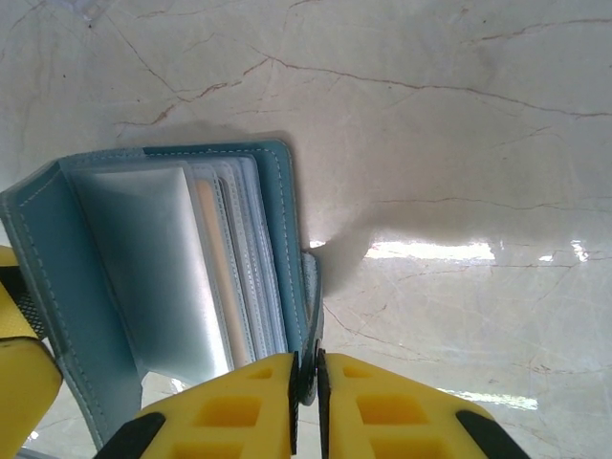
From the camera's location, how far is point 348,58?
0.10 meters

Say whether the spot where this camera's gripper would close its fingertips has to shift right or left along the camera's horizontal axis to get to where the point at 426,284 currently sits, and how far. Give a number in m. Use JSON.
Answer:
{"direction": "right", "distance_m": 0.040}

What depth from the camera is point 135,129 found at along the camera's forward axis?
0.14 metres

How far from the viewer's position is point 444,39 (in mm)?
96

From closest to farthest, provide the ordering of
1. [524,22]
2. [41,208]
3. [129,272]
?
[524,22] < [41,208] < [129,272]

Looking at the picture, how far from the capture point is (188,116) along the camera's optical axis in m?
0.13

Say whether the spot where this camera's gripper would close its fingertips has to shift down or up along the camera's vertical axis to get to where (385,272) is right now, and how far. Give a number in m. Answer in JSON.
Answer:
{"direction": "up", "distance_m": 0.021}

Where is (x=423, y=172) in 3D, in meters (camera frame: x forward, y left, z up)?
(0.112, -0.036, 0.017)

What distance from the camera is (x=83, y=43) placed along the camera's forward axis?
5.16 inches

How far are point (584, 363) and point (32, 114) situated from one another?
224mm

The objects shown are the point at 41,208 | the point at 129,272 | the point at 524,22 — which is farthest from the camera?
the point at 129,272

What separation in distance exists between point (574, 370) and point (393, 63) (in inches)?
4.46

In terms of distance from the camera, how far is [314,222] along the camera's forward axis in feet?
0.43

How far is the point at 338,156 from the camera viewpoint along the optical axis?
0.387 feet

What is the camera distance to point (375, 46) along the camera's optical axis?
4.01 inches

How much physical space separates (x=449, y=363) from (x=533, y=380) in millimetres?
27

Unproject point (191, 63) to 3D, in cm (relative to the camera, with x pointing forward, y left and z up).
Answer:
(12.1, 3.6, 5.4)

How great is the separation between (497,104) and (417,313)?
7.2cm

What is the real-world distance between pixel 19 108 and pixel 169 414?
0.507ft

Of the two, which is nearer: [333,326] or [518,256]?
[518,256]

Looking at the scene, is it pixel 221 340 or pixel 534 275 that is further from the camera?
pixel 221 340

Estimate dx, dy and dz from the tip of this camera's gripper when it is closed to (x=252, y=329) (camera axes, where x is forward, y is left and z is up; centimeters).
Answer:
(4.7, 2.0, -0.2)

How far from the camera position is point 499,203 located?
0.11m

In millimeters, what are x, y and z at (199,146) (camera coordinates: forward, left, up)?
(132, 36, 30)

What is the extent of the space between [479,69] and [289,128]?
5.6 centimetres

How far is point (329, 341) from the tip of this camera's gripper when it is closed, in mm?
60
